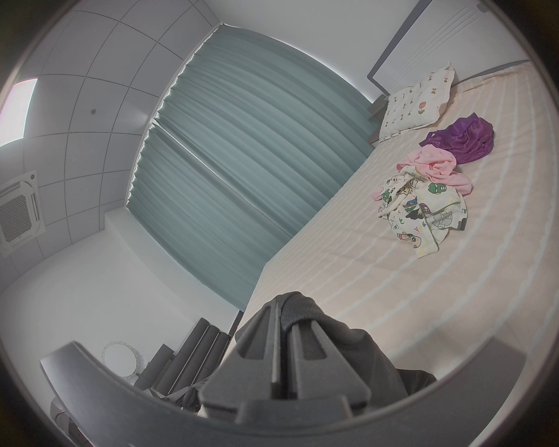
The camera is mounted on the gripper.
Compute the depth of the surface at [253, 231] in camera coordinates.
181.6 centimeters

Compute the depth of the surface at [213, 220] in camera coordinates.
185.7 centimeters

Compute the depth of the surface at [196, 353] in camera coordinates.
140.9 centimeters

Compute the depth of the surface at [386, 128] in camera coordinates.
83.9 centimeters

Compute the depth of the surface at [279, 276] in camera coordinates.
94.6 centimeters

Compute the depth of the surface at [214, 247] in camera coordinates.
199.6 centimeters

